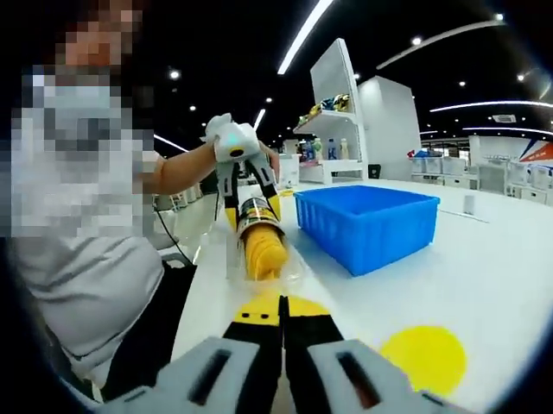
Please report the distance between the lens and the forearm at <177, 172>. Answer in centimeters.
36.9 cm from the camera.
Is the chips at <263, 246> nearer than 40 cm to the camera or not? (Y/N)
Y
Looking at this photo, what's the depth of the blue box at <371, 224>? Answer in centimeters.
Roughly 17.1 cm.
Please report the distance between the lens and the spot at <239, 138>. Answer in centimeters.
It's 26.4 cm away.
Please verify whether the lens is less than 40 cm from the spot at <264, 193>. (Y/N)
Y
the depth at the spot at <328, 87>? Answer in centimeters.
144.8 cm from the camera.
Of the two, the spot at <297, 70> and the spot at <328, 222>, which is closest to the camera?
The spot at <328, 222> is the nearer one.
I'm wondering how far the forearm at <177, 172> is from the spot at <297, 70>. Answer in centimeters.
Around 347.6 cm, point to point.
